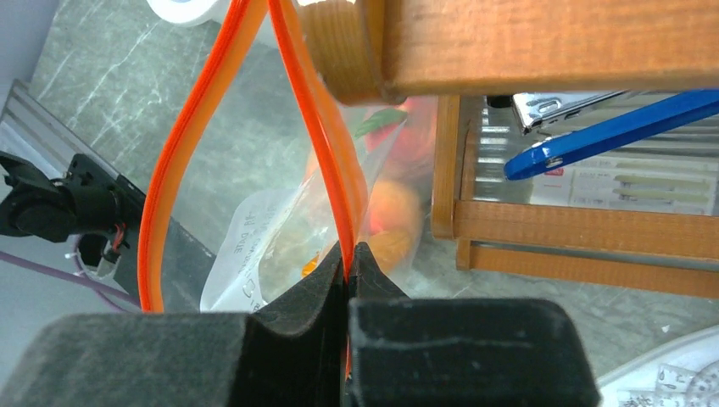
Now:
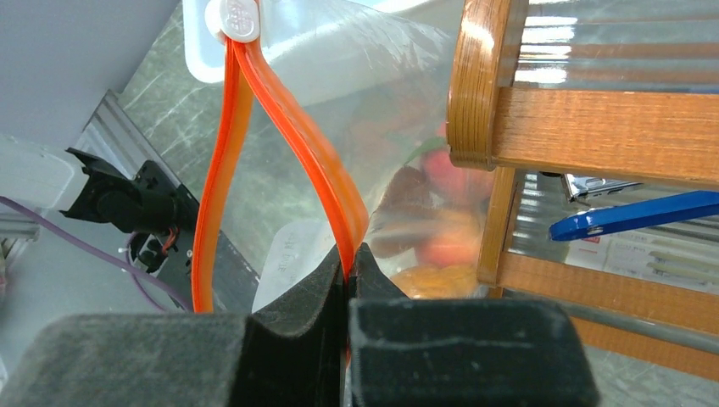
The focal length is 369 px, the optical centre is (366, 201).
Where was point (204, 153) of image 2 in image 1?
[138, 138]
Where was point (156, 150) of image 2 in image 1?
[84, 141]
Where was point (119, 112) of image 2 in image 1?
[32, 104]
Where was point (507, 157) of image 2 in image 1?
[407, 80]
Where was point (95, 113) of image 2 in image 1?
[6, 109]
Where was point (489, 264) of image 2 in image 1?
[442, 217]
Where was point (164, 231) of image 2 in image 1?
[111, 228]
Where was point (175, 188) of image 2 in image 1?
[113, 180]
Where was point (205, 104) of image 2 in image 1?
[128, 82]
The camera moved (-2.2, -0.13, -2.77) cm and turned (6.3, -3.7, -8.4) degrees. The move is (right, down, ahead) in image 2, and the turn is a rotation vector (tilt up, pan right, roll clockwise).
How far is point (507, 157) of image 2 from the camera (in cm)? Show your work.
Same point in image 1: (407, 80)
Lens distortion: small
Corrected for the turn = (407, 80) rotated by (-6.3, 3.7, 8.4) degrees = (444, 131)
Parallax in x = 444 − 507 = -63 px
Pixels from centre = 444 − 366 = 78 px
Depth = (focal length × move right − pixels from centre × move ahead) ÷ parallax = (369 × (-2.2) − 78 × (-2.77)) ÷ (-63) = (-811.8 − (-216.06)) ÷ (-63) = -595.74 ÷ (-63) = 9.5 cm
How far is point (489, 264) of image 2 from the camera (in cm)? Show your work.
Same point in image 1: (442, 217)
Lens distortion: small
Corrected for the turn = (442, 217) rotated by (-6.3, 3.7, 8.4) degrees = (462, 272)
Parallax in x = 462 − 489 = -27 px
Pixels from centre = 462 − 366 = 96 px
Depth = (focal length × move right − pixels from centre × move ahead) ÷ parallax = (369 × (-2.2) − 96 × (-2.77)) ÷ (-27) = (-811.8 − (-265.92)) ÷ (-27) = -545.88 ÷ (-27) = 20.2 cm
